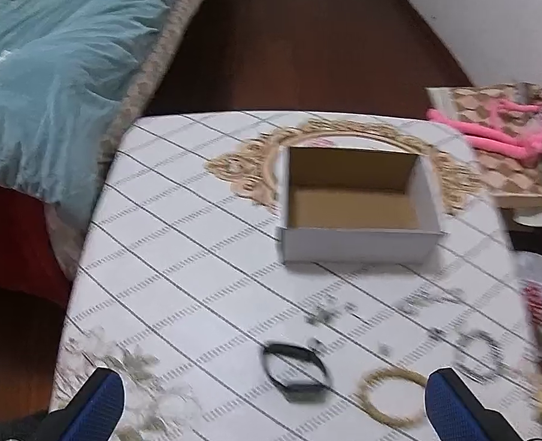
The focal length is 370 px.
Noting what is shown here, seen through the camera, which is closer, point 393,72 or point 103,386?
point 103,386

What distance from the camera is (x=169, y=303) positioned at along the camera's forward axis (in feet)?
1.318

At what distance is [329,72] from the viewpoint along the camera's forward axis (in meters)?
1.439

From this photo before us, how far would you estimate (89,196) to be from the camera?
476 mm

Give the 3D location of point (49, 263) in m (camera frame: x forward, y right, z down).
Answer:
(0.557, -0.388, 0.065)

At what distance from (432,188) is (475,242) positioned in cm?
11.7

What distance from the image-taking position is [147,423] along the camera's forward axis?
32.2 cm

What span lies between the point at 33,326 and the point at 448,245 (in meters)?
0.987

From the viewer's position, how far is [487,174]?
0.825m

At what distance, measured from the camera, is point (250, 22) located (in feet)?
5.710

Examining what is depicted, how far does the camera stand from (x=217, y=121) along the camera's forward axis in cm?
58.0

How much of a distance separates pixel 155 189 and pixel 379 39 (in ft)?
5.308

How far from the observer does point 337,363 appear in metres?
0.360

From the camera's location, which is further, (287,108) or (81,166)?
(287,108)

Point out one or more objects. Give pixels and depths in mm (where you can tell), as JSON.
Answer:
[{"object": "wooden bead bracelet", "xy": [393, 396]}, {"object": "black band", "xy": [294, 372]}, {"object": "patterned table", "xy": [174, 288], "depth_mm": 413}, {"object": "empty cardboard box", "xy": [360, 210], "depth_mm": 471}, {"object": "silver chain bracelet", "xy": [480, 354]}]

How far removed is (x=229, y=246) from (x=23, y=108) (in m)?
0.354

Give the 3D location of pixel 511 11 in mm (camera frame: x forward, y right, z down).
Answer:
(922, 821, -757)

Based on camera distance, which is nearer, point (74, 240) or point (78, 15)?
point (74, 240)
